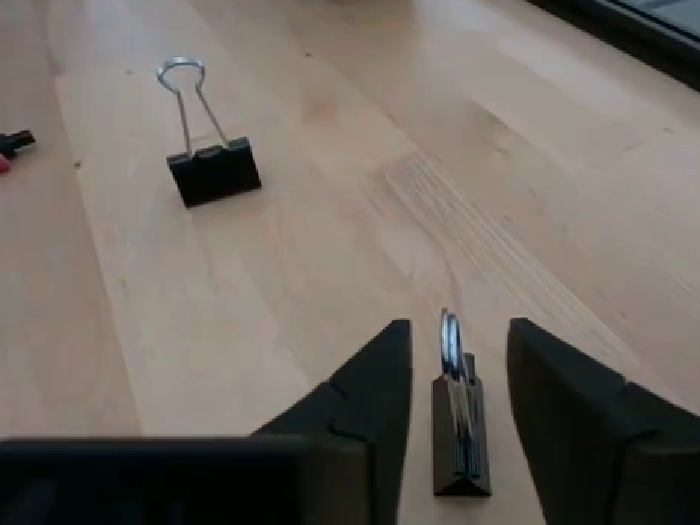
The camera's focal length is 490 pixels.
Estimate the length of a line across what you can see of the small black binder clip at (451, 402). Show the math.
Physical span ≈ 1.5 cm
Edges: (432, 403), (483, 402)
Span in the image = √((483 − 432)² + (403 − 402)²) = 51 px
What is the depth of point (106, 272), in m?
0.176
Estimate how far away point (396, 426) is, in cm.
7.7
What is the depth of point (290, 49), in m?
0.293
